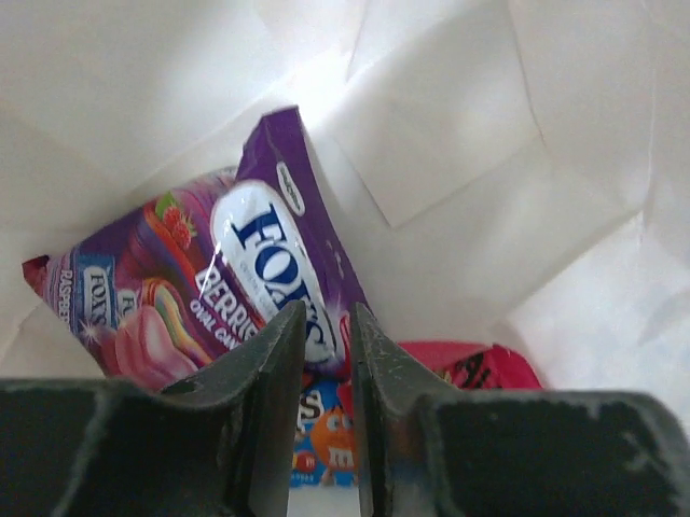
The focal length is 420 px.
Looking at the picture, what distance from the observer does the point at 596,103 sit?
0.695ft

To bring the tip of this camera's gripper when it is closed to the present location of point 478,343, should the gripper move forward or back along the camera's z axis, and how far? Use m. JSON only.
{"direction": "forward", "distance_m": 0.063}

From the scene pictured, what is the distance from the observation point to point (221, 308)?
18.2cm

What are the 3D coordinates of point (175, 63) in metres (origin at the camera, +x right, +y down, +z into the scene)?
(-0.110, -0.129, 0.272)

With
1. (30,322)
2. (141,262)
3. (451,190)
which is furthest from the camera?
(30,322)

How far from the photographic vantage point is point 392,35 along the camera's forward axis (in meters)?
0.240

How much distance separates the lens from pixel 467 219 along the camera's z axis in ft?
0.724

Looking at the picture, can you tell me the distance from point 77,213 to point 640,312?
332 mm

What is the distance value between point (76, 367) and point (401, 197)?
0.230m

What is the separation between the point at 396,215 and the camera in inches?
9.03

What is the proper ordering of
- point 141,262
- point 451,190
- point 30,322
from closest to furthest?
point 141,262 < point 451,190 < point 30,322

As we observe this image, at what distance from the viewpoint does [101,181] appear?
0.901 ft

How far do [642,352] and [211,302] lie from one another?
19.9cm

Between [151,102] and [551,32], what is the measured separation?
0.242 m

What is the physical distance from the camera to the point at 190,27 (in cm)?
26.9

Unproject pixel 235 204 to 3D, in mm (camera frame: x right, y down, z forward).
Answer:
(-47, -25, 183)

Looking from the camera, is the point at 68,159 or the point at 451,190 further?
the point at 68,159

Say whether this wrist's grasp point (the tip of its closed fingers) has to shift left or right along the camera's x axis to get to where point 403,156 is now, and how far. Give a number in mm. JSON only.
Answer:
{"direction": "right", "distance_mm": 32}

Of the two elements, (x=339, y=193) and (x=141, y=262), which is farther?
(x=339, y=193)

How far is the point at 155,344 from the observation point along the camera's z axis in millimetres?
187

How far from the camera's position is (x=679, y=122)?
20.2cm

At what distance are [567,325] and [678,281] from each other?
0.175 feet

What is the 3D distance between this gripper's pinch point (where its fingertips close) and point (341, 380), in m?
0.058

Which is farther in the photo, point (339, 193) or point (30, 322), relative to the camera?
point (30, 322)

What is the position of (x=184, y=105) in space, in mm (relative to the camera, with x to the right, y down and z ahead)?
(-101, -100, 267)

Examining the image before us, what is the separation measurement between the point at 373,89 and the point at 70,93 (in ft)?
0.700

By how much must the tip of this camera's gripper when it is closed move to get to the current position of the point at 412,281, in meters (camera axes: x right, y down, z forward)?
(0.035, -0.008, 0.074)
